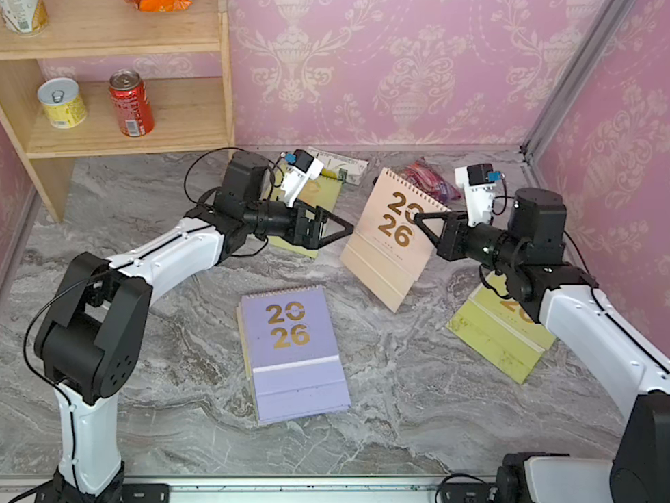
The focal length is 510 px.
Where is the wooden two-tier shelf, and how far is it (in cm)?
(83, 22), 82.1 cm
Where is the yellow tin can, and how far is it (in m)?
(61, 99), 0.939 m
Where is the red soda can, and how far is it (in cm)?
(132, 101), 88.3 cm
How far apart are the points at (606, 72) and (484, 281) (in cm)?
56.6
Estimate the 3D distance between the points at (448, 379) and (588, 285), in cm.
35.4
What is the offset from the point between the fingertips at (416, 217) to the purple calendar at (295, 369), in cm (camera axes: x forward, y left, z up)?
0.8, 20.1, -25.5
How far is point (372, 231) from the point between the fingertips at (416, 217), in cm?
9.0
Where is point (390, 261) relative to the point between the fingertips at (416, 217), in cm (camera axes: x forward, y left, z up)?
4.1, 3.3, -7.7
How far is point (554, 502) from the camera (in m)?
0.603
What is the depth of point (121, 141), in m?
0.948
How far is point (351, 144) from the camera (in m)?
1.262
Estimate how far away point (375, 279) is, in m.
0.922
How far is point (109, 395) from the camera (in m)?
0.525
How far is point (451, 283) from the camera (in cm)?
100.2
